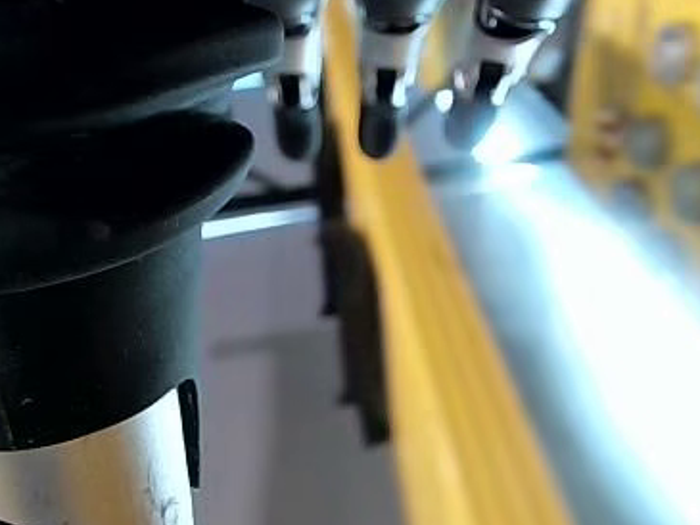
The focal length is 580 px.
From where this photo was taken, how far away is the spot at pixel [123, 265]?
Answer: Approx. 0.062 meters
What is the range offset of the spot at pixel [378, 73] behind the spot at pixel [173, 209]?
Answer: Approx. 0.119 meters
Estimate the camera's range to the spot at pixel [22, 376].
Answer: Approx. 0.064 meters
In three-dimensional space, how far apart are the spot at pixel [22, 376] and the spot at pixel [167, 357]?
Answer: Approx. 0.017 meters
